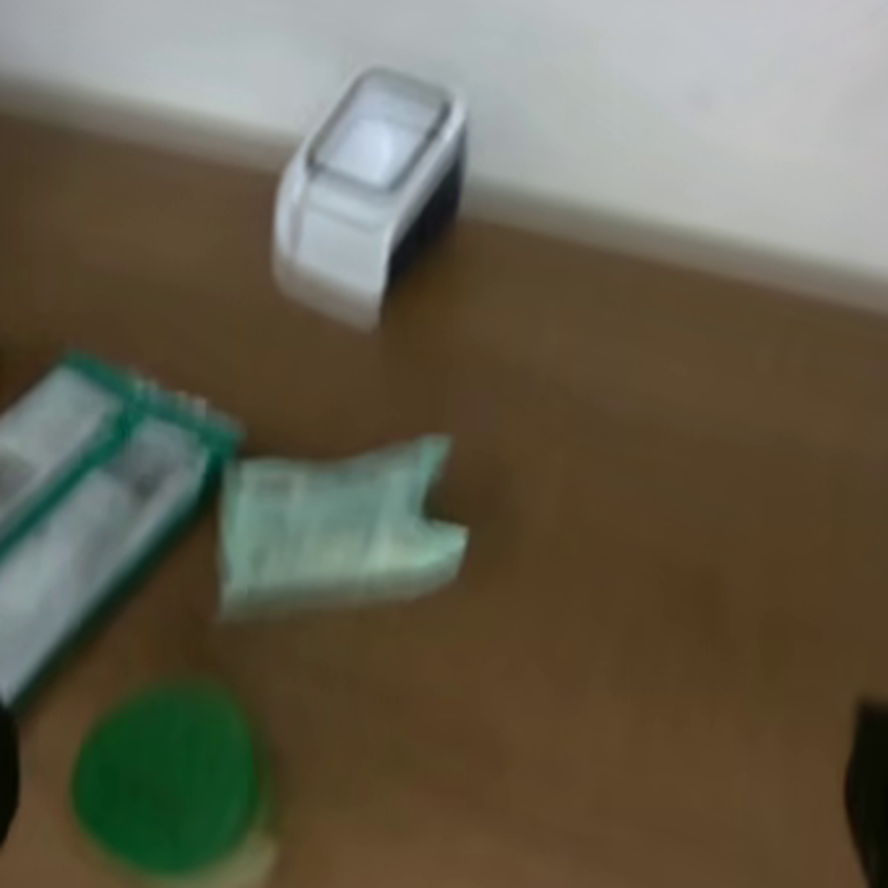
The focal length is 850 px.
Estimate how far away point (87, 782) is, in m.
0.299
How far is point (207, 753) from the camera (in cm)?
30.4
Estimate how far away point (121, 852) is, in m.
0.285
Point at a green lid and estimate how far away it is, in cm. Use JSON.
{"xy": [167, 795], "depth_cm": 29.6}
